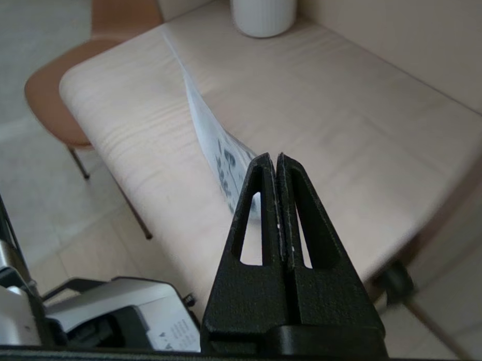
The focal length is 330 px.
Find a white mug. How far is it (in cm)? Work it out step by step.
Position in the image: (263, 7)
Opposite edges: (232, 13), (295, 13)
Apparent size = 295 - 232 = 63 px
Actual size: about 9.1 cm
Distance = focal length * actual size / apparent size = 330 * 9.1 / 63 = 47.7 cm
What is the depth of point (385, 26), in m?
0.411
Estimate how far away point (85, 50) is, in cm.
103.0
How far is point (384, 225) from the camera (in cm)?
31.0
